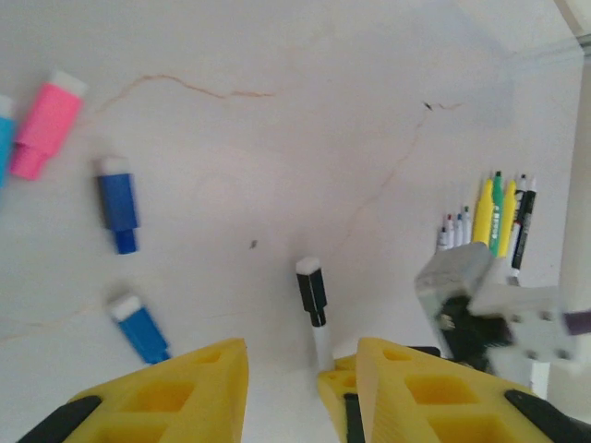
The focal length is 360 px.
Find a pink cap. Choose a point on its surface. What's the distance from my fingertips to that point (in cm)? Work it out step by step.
Where the fingertips would meet: at (302, 356), depth ≈ 9.4 cm
Pink cap: at (43, 131), depth ≈ 12.9 cm
Ahead = object depth - fingertip depth = 12.9 - 9.4 = 3.5 cm
Right of the fingertips ≈ -9.2 cm
Down from the fingertips ≈ -6.7 cm
Straight-line distance = sqrt(ahead^2 + right^2 + down^2) = sqrt(3.5^2 + (-9.2)^2 + (-6.7)^2) = 11.9 cm
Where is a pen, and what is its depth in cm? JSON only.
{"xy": [308, 271], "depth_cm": 20.2}
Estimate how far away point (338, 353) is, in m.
0.256
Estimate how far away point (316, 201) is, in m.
0.232
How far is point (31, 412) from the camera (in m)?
0.141
